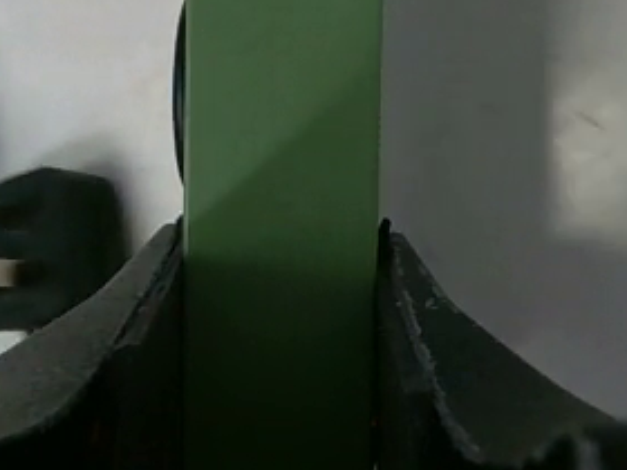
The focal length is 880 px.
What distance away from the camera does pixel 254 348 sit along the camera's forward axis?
0.094m

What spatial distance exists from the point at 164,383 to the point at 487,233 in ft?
0.296

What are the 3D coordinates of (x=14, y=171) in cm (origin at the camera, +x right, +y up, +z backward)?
(-7.8, 1.7, -22.8)

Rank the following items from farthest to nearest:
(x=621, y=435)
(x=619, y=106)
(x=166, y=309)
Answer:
(x=619, y=106), (x=166, y=309), (x=621, y=435)

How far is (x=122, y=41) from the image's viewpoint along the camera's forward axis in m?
0.204

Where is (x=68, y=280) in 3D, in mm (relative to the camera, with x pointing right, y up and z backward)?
(-53, -10, -193)

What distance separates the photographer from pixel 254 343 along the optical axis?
0.096 m

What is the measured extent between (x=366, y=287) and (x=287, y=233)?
13mm

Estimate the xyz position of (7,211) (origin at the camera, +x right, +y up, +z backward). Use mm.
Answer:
(-69, 5, -200)

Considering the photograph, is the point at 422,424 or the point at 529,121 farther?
the point at 529,121

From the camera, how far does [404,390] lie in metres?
0.087

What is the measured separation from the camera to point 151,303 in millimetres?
111

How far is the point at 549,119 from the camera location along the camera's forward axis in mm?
152

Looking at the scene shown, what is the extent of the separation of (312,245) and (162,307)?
0.024 metres

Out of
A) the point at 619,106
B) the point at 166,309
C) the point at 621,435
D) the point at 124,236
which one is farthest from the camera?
the point at 124,236

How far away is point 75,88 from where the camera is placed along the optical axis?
21.4cm

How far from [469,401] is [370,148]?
0.163ft

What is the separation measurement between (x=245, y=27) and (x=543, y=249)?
6.9cm

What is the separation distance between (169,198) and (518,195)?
8.2 cm

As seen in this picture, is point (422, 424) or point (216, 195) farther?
point (216, 195)

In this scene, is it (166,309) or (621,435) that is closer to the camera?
(621,435)

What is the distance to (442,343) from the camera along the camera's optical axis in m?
0.100

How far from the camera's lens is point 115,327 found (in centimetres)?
10.3
